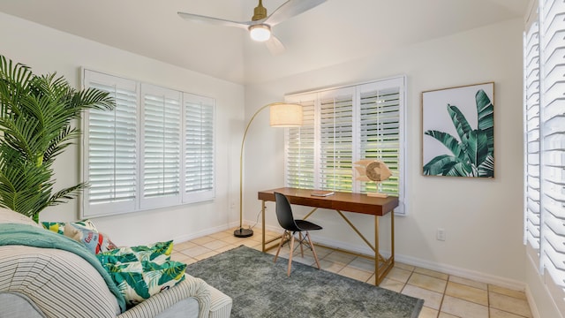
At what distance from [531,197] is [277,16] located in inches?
94.3

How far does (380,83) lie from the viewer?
3188 mm

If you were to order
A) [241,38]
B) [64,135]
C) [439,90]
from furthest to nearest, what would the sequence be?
[241,38] > [439,90] > [64,135]

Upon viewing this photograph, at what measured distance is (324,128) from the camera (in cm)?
367

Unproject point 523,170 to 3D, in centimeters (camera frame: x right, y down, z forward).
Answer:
(224, 10, 242)

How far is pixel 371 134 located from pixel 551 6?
6.43ft

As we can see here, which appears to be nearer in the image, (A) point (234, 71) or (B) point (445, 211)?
(B) point (445, 211)

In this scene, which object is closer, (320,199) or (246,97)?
(320,199)

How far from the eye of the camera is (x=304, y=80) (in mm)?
3943

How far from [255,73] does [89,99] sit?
248 cm

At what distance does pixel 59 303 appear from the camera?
0.75 meters

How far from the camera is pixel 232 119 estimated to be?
15.0 feet

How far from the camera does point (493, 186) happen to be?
2549 millimetres

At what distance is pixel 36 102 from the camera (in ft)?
6.38

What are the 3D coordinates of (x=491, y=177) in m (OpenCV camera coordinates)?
(2.05, 0.19, 2.54)

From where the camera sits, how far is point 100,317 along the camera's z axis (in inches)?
33.5

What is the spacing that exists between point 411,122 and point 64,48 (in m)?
3.92

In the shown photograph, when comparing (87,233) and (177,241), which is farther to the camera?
(177,241)

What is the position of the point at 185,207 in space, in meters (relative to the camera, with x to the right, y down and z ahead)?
(-1.45, 0.72, 3.90)

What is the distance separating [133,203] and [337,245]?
2732 millimetres

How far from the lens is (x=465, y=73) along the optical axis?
2.68m

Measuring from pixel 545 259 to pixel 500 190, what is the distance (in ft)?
3.81

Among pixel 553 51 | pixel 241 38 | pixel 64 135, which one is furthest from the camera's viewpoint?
pixel 241 38
